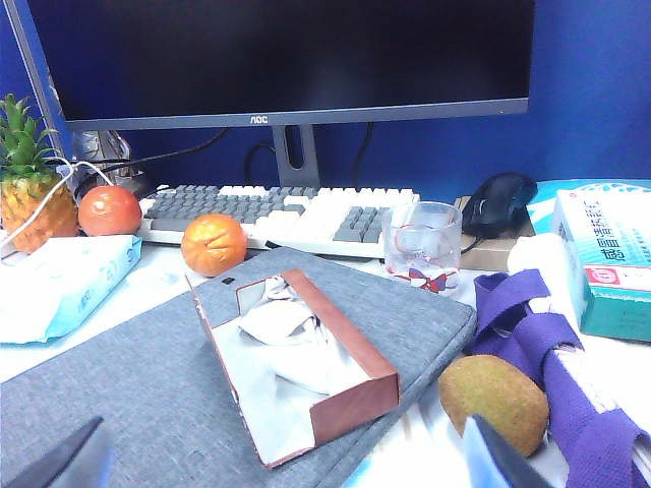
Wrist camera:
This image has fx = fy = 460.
From the camera's view, a person staring at the dark AOC monitor hears 'look at the fuzzy brown kiwi'. Which way do they turn, right or left?
right
If the column index for the black mouse were accidentally copied from the dark AOC monitor, would it be too small or too large, with columns numbered left to right?
too small
If someone blew on the fuzzy brown kiwi from the side facing away from the middle of the photo, which way would it drift in the image, left or right?
left
If the robot grabbed at the view's centre and missed the black mouse, which way should the next attempt move, left or right?
right
If the photo is trimmed a little at a time from the bottom, which of the fuzzy brown kiwi or the dark AOC monitor gets cut off first?
the fuzzy brown kiwi
